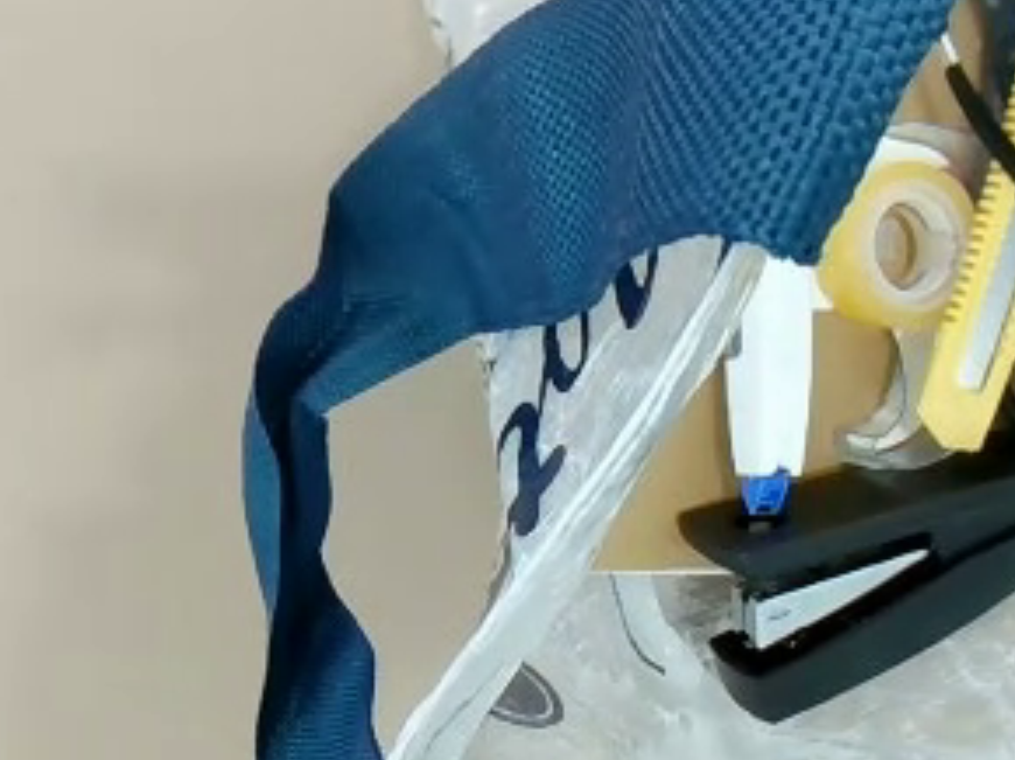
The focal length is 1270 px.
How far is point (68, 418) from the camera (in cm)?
36.5
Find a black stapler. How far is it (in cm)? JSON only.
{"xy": [880, 558], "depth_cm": 32.6}
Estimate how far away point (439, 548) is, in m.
0.373
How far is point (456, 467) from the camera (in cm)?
36.7
